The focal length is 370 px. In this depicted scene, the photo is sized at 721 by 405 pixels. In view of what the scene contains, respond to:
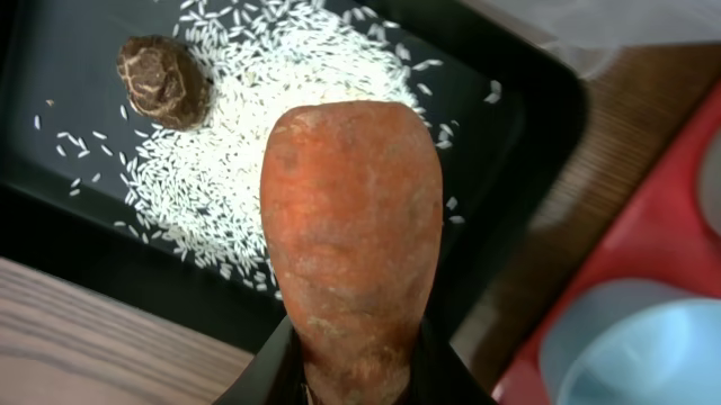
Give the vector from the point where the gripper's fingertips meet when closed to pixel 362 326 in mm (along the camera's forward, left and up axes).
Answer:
(-24, -1, 10)

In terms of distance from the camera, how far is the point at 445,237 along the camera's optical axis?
0.692ft

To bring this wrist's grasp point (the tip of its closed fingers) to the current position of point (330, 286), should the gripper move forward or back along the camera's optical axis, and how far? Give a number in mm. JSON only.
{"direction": "back", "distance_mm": 27}

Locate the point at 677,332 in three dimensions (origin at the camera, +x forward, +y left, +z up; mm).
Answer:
(202, -177, -72)

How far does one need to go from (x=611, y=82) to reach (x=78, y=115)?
27.8 centimetres

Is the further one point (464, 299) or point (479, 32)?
point (464, 299)

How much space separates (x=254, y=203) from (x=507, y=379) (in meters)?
0.196

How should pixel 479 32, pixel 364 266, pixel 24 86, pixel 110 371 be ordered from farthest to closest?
1. pixel 110 371
2. pixel 24 86
3. pixel 479 32
4. pixel 364 266

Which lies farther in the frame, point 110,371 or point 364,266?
point 110,371

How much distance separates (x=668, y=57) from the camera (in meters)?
0.189

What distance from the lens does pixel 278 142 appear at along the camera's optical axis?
69 millimetres

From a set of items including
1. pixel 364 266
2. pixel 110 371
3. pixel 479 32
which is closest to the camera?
pixel 364 266

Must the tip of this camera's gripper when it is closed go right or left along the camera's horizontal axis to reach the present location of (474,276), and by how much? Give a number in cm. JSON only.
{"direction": "right", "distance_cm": 5.9}

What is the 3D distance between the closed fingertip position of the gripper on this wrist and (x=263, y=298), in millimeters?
135

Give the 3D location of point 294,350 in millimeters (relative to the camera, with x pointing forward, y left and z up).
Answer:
(74, 14, -30)

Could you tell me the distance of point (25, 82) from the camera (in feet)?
0.590

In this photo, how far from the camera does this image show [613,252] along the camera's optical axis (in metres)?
0.217

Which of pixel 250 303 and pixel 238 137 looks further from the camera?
pixel 250 303

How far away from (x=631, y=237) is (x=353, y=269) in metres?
0.220

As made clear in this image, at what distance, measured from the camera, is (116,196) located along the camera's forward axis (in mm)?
196

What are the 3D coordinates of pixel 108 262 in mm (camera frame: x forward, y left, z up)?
(188, 131, -30)

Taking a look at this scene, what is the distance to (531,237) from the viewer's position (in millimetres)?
215

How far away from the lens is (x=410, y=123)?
2.80 inches

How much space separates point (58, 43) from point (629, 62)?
28.8cm

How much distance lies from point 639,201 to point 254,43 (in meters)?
0.228

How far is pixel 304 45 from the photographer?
0.178 metres

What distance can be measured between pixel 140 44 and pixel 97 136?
2.53 inches
